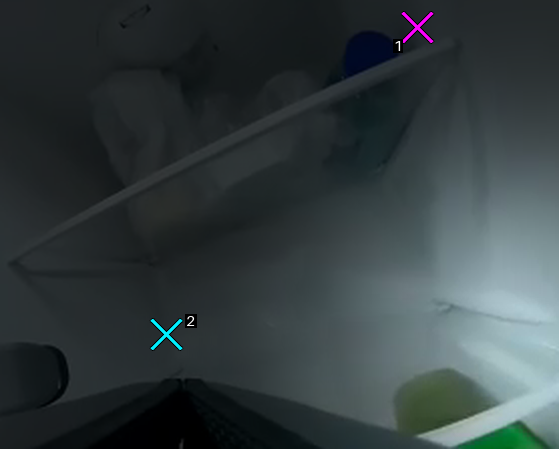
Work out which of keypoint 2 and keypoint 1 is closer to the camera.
keypoint 1
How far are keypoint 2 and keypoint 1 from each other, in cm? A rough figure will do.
49
